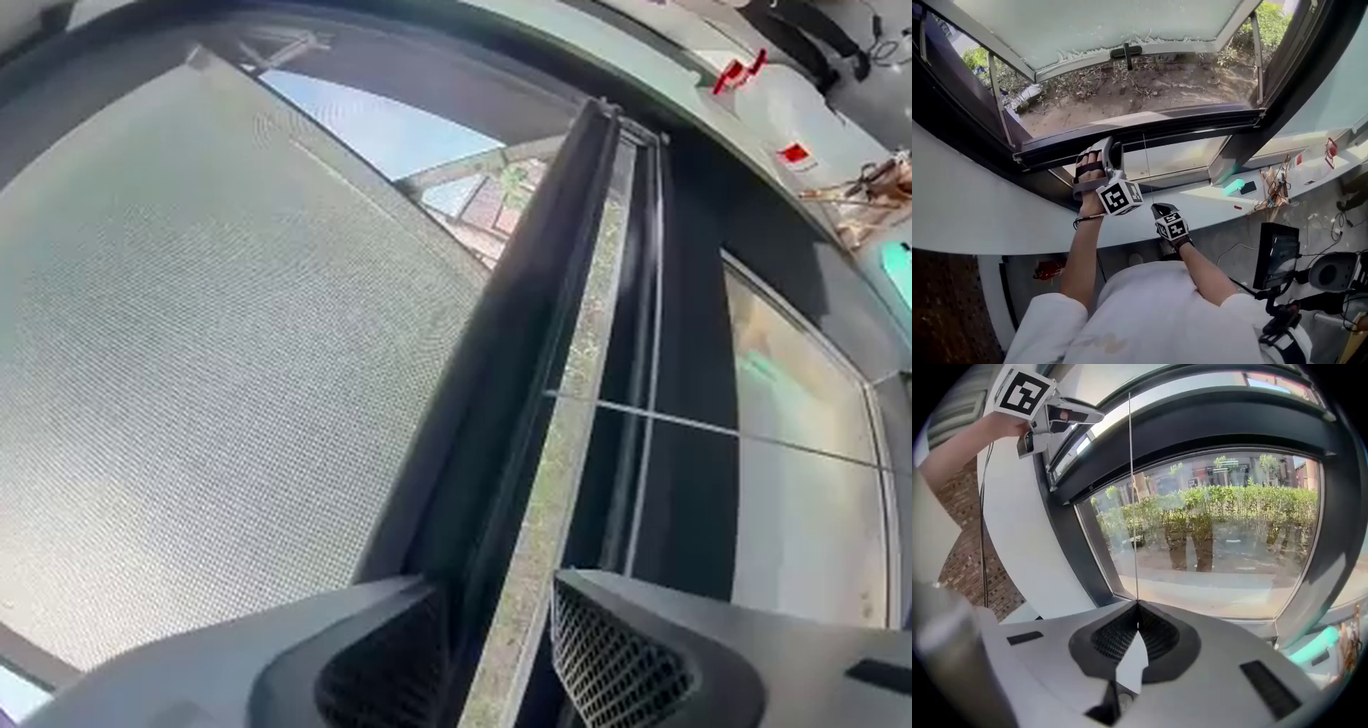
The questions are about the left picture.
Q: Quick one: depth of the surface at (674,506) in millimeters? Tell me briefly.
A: I'd estimate 128 mm.
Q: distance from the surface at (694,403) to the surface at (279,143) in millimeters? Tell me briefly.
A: About 656 mm.
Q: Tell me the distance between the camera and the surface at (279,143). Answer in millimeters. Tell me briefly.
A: Close to 498 mm.
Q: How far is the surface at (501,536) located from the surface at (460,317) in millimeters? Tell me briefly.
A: About 519 mm apart.
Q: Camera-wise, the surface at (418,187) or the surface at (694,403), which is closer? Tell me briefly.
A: The surface at (694,403) is nearer.
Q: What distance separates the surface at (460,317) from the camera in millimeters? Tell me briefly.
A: Around 610 mm.
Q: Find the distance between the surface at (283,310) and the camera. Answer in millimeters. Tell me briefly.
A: Depth: 445 mm.
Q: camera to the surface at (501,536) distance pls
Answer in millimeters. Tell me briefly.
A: Approximately 110 mm.
